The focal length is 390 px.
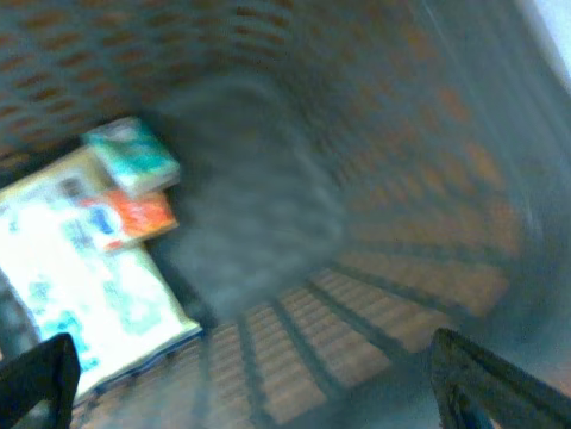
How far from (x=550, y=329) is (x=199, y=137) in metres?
0.330

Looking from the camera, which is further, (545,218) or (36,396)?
(545,218)

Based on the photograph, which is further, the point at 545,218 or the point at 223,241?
the point at 223,241

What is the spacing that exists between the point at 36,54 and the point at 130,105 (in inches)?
4.53

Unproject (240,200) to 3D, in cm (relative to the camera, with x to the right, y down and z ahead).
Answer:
(-4.6, -1.4, 39.2)

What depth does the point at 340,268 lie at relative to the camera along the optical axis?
0.351 metres

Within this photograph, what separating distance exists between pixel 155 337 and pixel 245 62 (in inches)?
11.11

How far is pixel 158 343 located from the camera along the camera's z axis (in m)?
0.328

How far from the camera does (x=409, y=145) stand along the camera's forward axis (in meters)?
0.260

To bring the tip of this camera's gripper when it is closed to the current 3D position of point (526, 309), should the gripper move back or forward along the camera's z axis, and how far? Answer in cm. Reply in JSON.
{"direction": "forward", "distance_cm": 7.7}

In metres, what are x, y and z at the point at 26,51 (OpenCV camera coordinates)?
(-0.172, -0.108, 0.243)

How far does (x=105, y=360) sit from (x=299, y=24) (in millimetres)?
323

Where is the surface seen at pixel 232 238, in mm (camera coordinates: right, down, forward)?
(-54, 25, 386)

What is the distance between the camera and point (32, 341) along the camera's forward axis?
0.340m

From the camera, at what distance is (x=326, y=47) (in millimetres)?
293

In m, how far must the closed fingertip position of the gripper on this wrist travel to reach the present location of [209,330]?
0.285

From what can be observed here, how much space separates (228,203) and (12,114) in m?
0.200

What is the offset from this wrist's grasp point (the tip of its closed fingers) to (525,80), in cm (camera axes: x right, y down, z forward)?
(10.7, -9.0, 7.2)

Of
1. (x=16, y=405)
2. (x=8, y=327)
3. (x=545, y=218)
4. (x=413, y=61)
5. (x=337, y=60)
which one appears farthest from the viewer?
(x=8, y=327)

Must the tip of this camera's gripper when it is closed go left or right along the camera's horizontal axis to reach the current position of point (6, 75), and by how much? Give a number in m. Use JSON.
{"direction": "left", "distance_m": 0.185}

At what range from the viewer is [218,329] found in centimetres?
35.7

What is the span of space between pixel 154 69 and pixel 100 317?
0.730 ft

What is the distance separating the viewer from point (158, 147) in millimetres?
363

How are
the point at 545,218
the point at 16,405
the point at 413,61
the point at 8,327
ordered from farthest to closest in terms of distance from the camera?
the point at 8,327 > the point at 413,61 > the point at 545,218 > the point at 16,405

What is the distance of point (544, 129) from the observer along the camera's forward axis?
0.168m

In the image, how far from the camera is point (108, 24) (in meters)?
0.256
